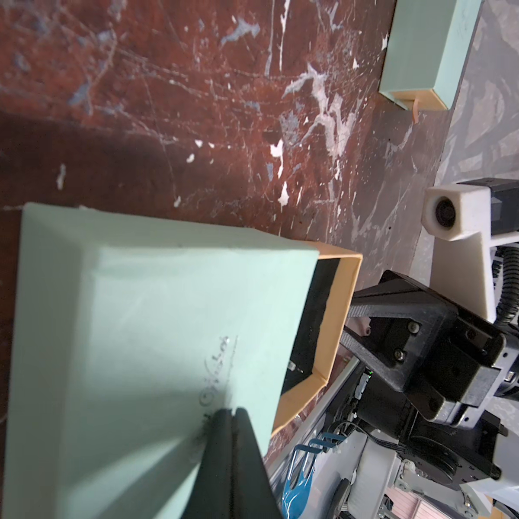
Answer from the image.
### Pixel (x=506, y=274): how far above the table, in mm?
104 millimeters

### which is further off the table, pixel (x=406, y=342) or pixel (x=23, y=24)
Pixel (x=406, y=342)

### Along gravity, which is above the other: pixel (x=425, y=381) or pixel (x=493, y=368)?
Pixel (x=493, y=368)

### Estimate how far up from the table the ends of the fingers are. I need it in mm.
37 millimeters

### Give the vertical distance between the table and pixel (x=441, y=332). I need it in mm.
80 millimeters

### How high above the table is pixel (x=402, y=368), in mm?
66 millimeters

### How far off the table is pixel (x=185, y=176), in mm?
0 millimeters

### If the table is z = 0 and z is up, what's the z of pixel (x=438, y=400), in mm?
90 millimeters

